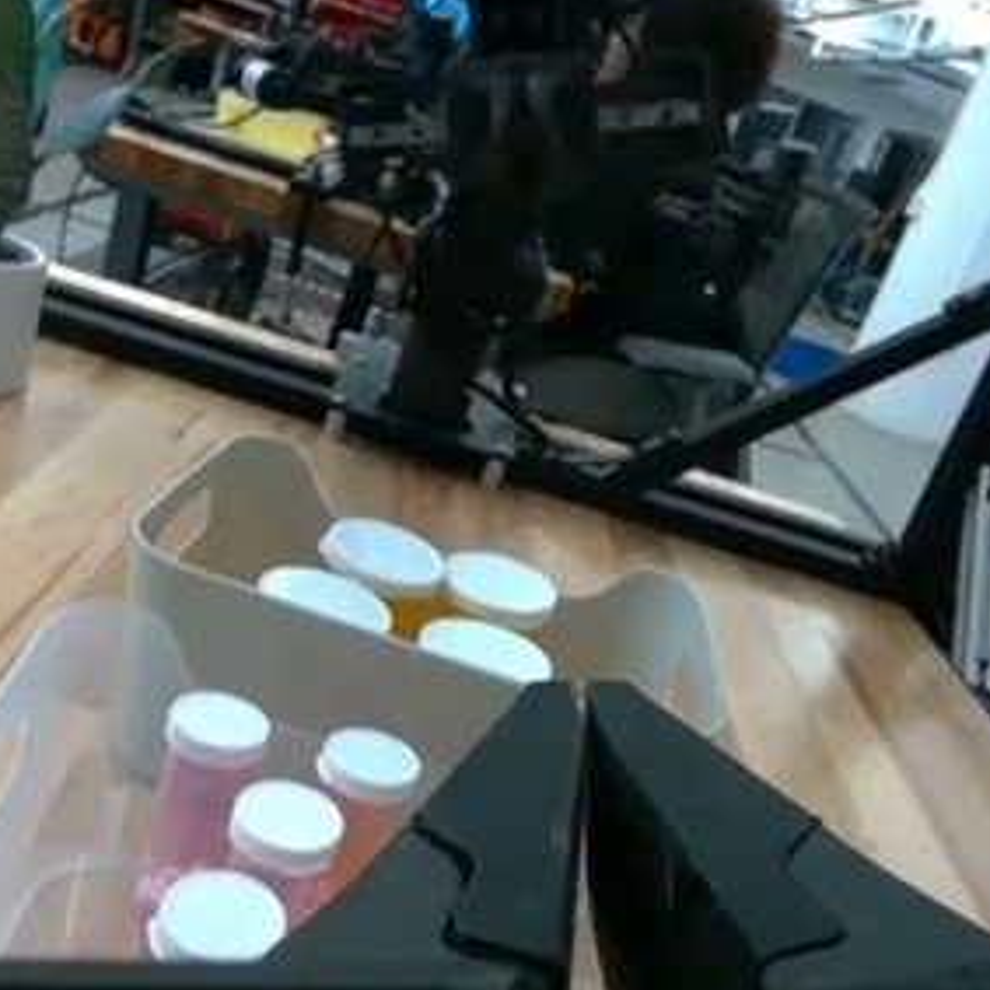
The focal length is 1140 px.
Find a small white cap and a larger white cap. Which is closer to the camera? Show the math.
Small white cap: at (288, 827), depth ≈ 27.8 cm
Larger white cap: at (218, 725), depth ≈ 31.0 cm
Depths: 27.8 < 31.0
Closer to the camera: small white cap
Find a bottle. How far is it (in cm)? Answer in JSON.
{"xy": [365, 764], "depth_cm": 31.1}
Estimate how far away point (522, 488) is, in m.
0.76
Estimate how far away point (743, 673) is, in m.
0.60
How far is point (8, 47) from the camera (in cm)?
51.2
